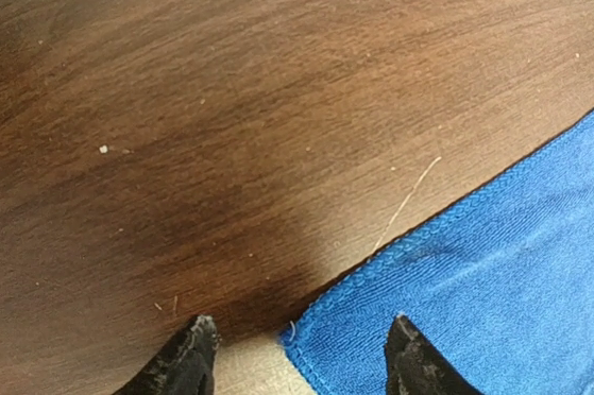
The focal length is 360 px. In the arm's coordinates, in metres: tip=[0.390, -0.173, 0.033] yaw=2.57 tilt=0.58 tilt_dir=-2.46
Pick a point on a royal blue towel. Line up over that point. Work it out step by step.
Royal blue towel: at (511, 280)
Spot straight below the gripper: (284, 310)
Error right in the picture ~ 0.105 m
Error up in the picture ~ -0.001 m
Picture right, in the arm's axes = (cos(yaw), sin(yaw)) = (cos(2.57), sin(2.57)) = (-0.841, 0.541)
Picture up, in the arm's axes = (-sin(yaw), cos(yaw)) = (-0.541, -0.841)
Move = error right * picture right + error up * picture up = 0.105 * (-0.841, 0.541) + (-0.001) * (-0.541, -0.841) = (-0.088, 0.058) m
Goal = tip + move = (0.390, -0.173) + (-0.088, 0.058) = (0.302, -0.115) m
Distance to move = sqrt((-0.088)**2 + 0.058**2) = 0.105 m
Lined up already (within 0.02 m)? 0.105 >= 0.02, so no
